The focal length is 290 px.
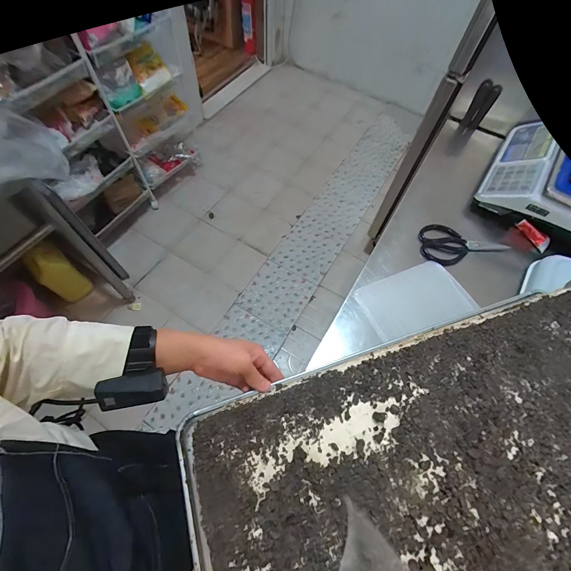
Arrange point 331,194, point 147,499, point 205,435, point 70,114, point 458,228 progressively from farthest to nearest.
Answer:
point 331,194 → point 70,114 → point 458,228 → point 147,499 → point 205,435

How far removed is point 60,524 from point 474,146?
1116 mm

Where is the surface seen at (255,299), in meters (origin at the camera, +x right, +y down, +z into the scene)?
(-0.142, 0.067, 1.390)

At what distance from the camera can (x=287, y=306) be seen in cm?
139.9

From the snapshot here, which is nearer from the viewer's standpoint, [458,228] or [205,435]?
[205,435]

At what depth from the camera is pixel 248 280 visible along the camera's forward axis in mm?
1429

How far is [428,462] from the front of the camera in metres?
0.292

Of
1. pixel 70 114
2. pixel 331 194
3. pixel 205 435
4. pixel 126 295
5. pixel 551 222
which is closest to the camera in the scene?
pixel 205 435

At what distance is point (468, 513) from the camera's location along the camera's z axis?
0.273m

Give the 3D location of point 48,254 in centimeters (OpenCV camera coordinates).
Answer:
(-89.5, -11.5, 109.5)

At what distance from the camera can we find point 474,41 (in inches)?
27.95

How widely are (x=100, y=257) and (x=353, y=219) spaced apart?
1264mm

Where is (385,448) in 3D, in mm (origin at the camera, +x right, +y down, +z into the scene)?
(103, 167, 297)

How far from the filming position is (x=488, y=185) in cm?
65.6

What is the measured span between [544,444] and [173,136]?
67.52 inches

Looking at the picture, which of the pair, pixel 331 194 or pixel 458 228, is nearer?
pixel 458 228

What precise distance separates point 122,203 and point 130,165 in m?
0.186

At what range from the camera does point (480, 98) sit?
776 mm

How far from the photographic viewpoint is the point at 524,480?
288 millimetres

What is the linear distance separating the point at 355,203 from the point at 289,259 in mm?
549

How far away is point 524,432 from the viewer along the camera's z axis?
1.014 feet

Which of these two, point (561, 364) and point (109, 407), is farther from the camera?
point (561, 364)

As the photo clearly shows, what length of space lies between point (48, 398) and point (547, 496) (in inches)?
20.38
